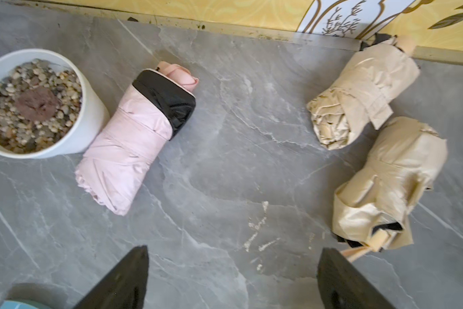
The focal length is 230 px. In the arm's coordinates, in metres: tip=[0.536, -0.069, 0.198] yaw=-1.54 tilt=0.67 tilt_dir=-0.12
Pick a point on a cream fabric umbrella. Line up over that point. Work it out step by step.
Cream fabric umbrella: pixel (382, 69)
Going straight down, the gripper lands at: (212, 208)
Gap right in the image ≈ 0.202 m
Gap up in the image ≈ 0.154 m
Image right, in the arm's axes = (cos(yaw), sin(yaw)) = (cos(-1.54), sin(-1.54)) = (0.031, -1.000)
Image up, in the arm's axes = (-sin(yaw), cos(yaw)) = (1.000, 0.031)
Move = gap right × image right + gap up × image up = 0.202 × (0.031, -1.000) + 0.154 × (1.000, 0.031) = (0.160, -0.197) m
Target = tip + move = (0.536, -0.069) + (0.160, -0.197) = (0.696, -0.266) m
Distance to move = √(0.160² + (-0.197)²) = 0.254 m
Lined up before the move (within 0.02 m)? 0.254 ≥ 0.02, so no
